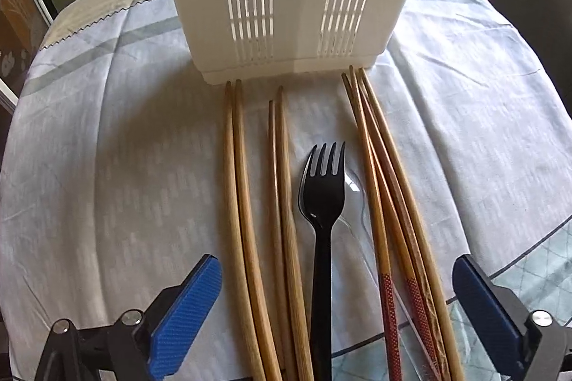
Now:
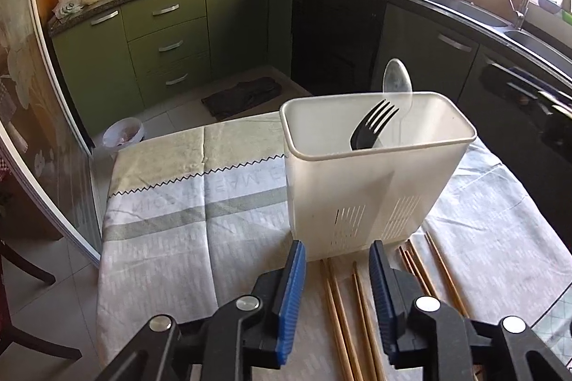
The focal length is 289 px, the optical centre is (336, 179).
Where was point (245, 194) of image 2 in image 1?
[165, 18]
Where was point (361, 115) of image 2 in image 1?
out of view
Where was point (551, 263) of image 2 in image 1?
[571, 160]
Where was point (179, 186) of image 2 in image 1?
[100, 25]
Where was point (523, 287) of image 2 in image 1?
[535, 178]
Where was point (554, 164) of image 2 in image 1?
[570, 75]
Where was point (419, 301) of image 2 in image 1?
moved
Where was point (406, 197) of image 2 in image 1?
out of view
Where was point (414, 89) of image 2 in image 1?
out of view
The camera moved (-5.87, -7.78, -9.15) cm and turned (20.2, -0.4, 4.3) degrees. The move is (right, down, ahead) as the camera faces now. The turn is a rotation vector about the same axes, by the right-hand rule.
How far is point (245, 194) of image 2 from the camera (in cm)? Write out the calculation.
Match in image 1: (165, 18)
Lens distortion: too large to triangulate
Depth ≈ 33.5 cm
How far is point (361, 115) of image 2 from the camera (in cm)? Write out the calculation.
Match in image 1: out of view, so can't triangulate
Depth ≈ 22.8 cm
